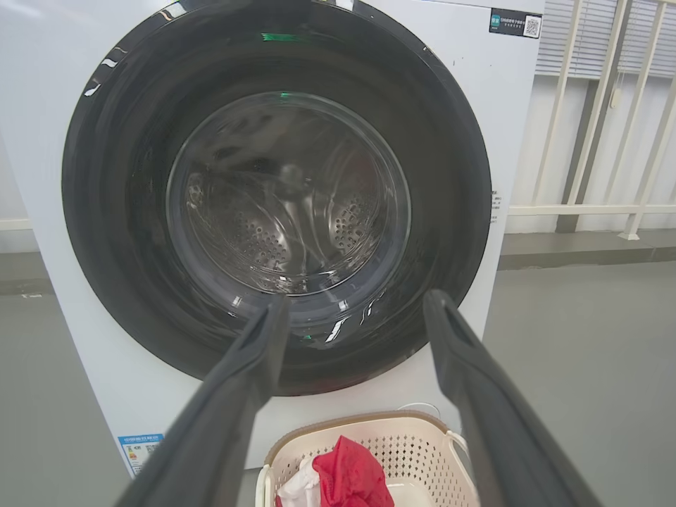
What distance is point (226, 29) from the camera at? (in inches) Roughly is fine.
14 inches.
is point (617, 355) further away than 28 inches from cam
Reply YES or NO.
YES.
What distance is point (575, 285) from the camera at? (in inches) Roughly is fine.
52 inches.
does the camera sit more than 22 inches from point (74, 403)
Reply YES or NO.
YES.
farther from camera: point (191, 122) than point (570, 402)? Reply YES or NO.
NO.
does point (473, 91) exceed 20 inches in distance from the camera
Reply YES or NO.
NO.
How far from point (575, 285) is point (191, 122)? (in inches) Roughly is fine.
59 inches.
